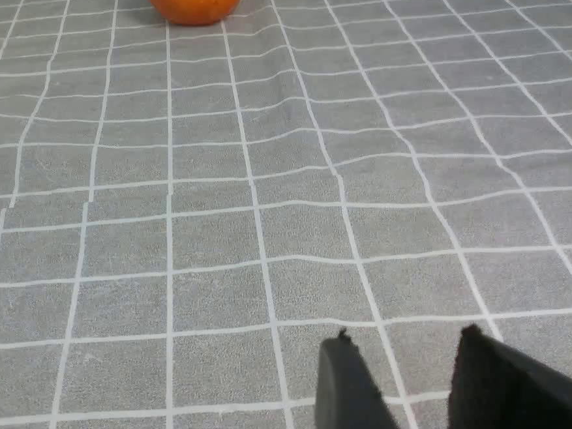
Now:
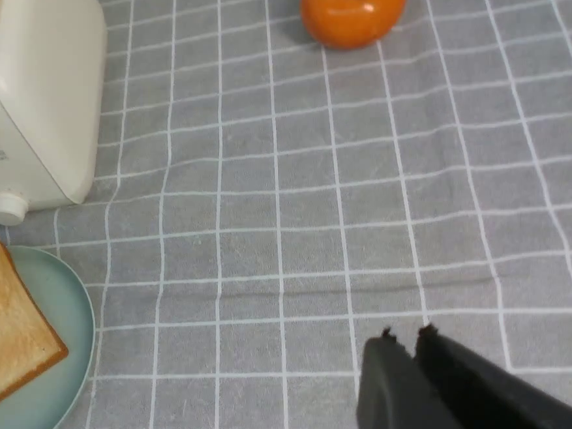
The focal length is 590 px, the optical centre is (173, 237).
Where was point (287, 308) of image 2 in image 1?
[92, 212]
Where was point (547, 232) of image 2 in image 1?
[391, 141]
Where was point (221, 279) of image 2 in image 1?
[16, 194]
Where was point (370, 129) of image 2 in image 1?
[208, 77]
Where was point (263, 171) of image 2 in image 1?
[88, 106]
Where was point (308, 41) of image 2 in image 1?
[154, 22]
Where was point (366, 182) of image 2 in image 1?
[201, 113]
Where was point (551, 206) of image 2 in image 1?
[394, 127]
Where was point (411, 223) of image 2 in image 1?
[246, 143]
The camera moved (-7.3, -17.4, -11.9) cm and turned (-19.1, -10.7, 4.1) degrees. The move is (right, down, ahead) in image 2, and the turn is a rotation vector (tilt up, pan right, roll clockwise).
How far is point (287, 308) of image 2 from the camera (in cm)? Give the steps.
In image 1: (92, 212)
Lens distortion: small
Corrected for the turn = (92, 212) rotated by (19.1, 10.7, -4.1) degrees = (193, 7)
Parallax in y = 7 - 308 = -301 px
Pixels from centre = 7 - 237 = -230 px
Depth = (focal length * move down - pixels from centre * move ahead) / parallax = (590 * (-17.4) - (-230) * (-11.9)) / (-301) = (-10266 - 2737) / (-301) = -13003 / (-301) = 43.2 cm
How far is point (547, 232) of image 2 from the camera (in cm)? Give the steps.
In image 1: (391, 141)
Lens distortion: small
Corrected for the turn = (391, 141) rotated by (19.1, 10.7, -4.1) degrees = (552, -129)
Parallax in y = -129 - 232 = -361 px
Pixels from centre = -129 - 237 = -366 px
Depth = (focal length * move down - pixels from centre * move ahead) / parallax = (590 * (-17.4) - (-366) * (-11.9)) / (-361) = (-10266 - 4355.4) / (-361) = -14621.4 / (-361) = 40.5 cm
